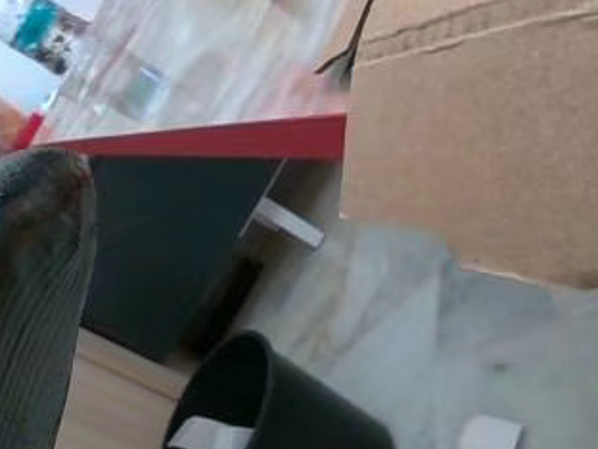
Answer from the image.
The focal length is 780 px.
Now find how far pixel (x=575, y=225) is from pixel (x=41, y=288). I need it in centimetres. Answer in JSON.

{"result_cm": 6}

How far back is pixel (x=309, y=37) relative to pixel (x=575, y=225), as seen by the camera? I need it in centimetres. Answer in JSON.

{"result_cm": 19}

Ranking pixel (x=41, y=288) and pixel (x=529, y=444) by distance from the camera, which comes out farther? Answer in JSON.

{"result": "pixel (x=529, y=444)"}

Looking at this photo, is pixel (x=54, y=25) farther from the camera than pixel (x=464, y=160)? Answer in JSON.

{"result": true}

How far are pixel (x=54, y=25) and pixel (x=79, y=202) from each other? I need it in centimetres. Answer in JSON.

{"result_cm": 79}

distance from camera to pixel (x=79, y=202)? I need it in centimetres. Answer in JSON.

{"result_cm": 9}

Pixel (x=529, y=444) to pixel (x=464, y=160), how far? I need it in centimetres. Answer in JSON.

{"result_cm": 92}

